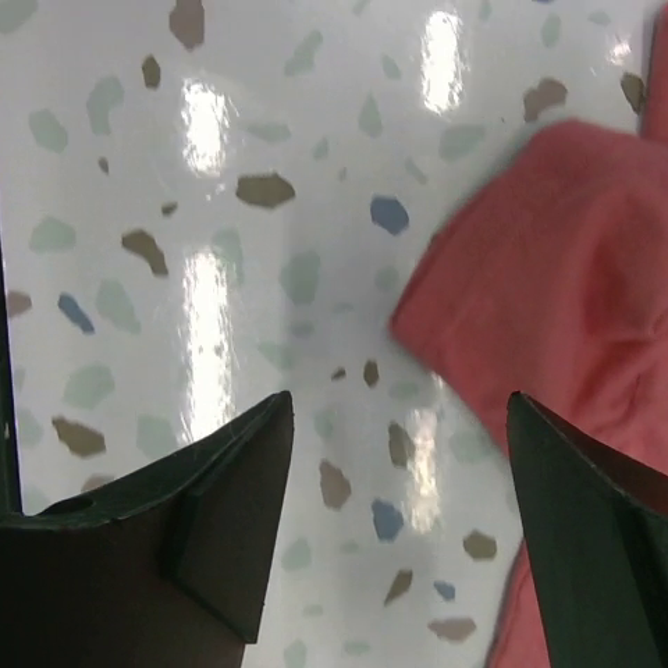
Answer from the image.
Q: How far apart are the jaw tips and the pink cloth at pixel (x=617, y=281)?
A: I estimate 109 mm.
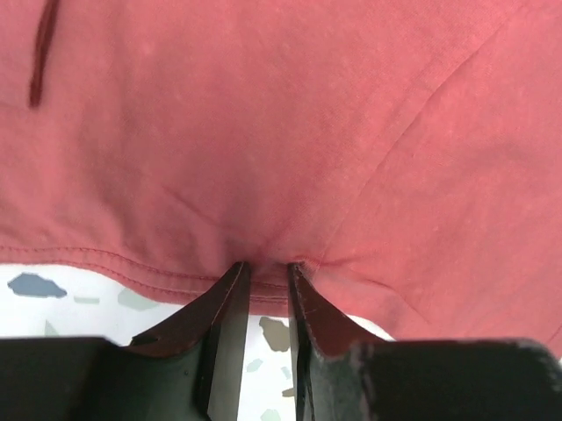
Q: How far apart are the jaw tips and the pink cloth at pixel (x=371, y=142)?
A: I estimate 68 mm.
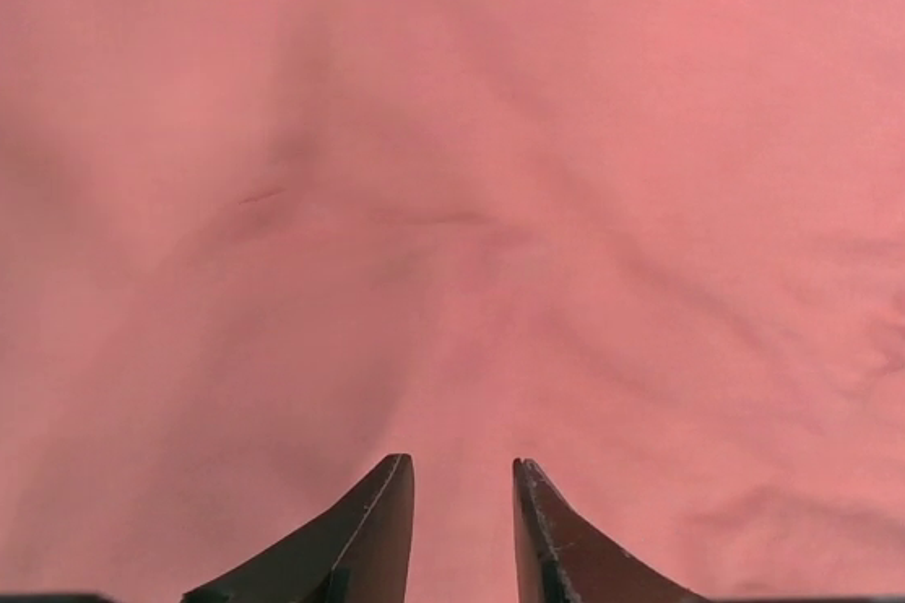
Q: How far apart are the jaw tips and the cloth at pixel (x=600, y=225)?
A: I estimate 103 mm.
